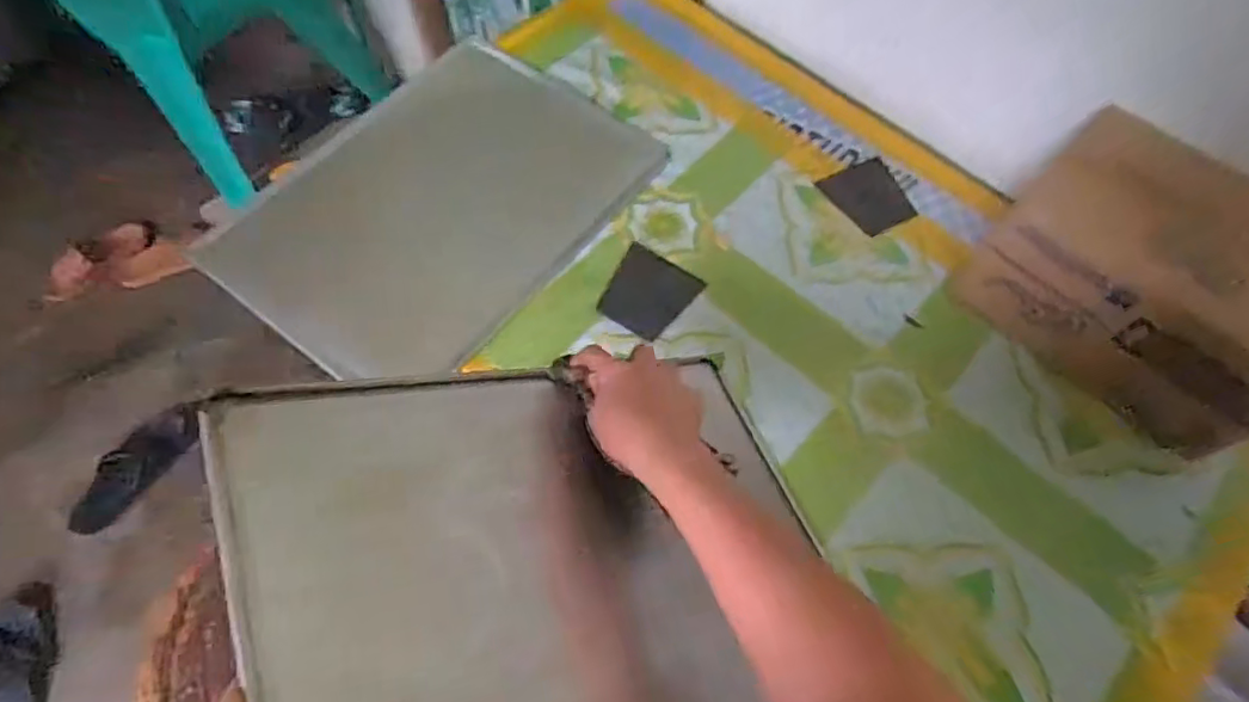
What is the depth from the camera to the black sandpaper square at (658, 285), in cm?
73.1
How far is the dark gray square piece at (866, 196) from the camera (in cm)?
84.2
